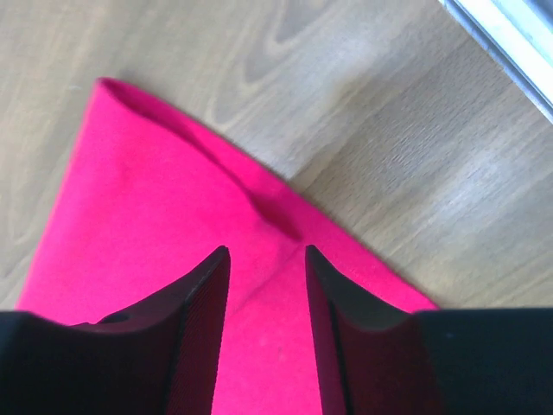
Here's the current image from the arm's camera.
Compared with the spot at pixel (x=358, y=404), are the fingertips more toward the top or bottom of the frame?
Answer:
top
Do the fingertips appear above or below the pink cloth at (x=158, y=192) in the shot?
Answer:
below
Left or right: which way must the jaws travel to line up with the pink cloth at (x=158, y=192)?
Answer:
left
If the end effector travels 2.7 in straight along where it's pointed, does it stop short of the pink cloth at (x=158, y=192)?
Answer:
no
